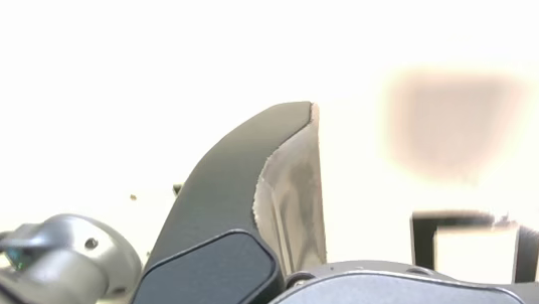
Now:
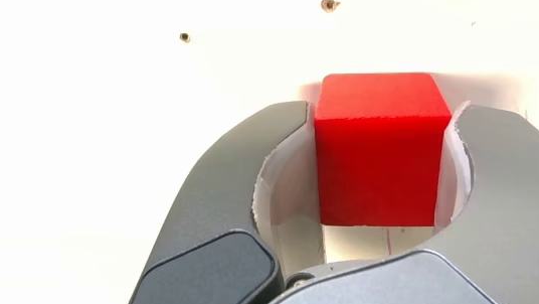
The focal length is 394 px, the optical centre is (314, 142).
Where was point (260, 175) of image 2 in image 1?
moved
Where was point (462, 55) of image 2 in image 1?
out of view
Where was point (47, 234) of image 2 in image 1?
out of view
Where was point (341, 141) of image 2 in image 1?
out of view
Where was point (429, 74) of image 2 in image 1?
out of view
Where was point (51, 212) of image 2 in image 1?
out of view
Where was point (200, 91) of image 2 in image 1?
out of view
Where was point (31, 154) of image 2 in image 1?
out of view
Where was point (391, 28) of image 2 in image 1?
out of view
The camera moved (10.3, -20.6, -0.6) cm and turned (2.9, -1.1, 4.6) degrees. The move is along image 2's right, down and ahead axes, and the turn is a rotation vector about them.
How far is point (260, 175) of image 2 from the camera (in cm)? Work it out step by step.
Same point in image 1: it moved, so can't triangulate
Depth by eye ~ 8.8 cm
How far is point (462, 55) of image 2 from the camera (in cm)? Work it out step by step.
Same point in image 1: out of view, so can't triangulate
Depth by eye ~ 14.0 cm
